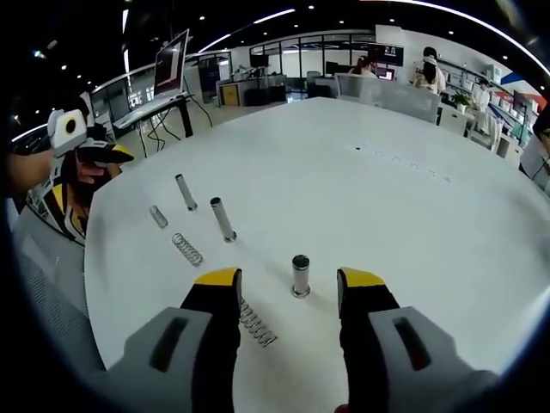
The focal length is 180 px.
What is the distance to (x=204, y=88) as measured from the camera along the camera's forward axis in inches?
177.79

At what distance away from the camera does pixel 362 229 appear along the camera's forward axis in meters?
0.21

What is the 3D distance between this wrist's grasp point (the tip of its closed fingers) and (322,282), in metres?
0.06

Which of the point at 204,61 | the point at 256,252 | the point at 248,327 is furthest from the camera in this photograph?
the point at 204,61

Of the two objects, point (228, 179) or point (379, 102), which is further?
point (379, 102)

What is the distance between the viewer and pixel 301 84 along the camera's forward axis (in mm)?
4437

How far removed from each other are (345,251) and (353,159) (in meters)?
0.25

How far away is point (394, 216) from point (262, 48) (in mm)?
6522

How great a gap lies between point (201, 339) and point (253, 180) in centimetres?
29.0

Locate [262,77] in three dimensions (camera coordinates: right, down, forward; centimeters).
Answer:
(-55.0, -322.1, 414.7)

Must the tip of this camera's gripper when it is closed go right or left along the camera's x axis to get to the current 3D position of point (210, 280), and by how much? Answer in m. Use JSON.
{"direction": "left", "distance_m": 0.044}

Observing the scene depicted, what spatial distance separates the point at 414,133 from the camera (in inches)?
23.08

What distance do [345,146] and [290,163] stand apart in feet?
0.57

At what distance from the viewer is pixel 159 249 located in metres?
0.20

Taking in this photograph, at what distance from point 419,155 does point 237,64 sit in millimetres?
6297

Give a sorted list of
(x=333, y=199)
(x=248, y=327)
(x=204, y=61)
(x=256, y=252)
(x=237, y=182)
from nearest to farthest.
(x=248, y=327)
(x=256, y=252)
(x=333, y=199)
(x=237, y=182)
(x=204, y=61)

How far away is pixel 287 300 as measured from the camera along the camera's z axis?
149 millimetres

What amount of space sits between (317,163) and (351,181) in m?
0.09

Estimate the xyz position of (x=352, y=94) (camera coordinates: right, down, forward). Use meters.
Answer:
(0.458, -0.671, 1.000)

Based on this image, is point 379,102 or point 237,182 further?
point 379,102

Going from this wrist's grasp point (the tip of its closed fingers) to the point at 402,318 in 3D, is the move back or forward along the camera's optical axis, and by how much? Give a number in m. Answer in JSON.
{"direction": "back", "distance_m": 0.076}

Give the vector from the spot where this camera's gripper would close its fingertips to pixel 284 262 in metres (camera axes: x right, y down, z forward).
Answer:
(-0.003, 0.008, 0.059)

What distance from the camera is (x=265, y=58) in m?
3.97

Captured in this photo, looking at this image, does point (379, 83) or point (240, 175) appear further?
point (379, 83)

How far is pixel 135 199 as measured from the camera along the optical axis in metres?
0.30

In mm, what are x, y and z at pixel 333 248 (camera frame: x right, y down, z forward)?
(58, 58, 195)

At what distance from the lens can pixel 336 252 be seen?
19.1 cm
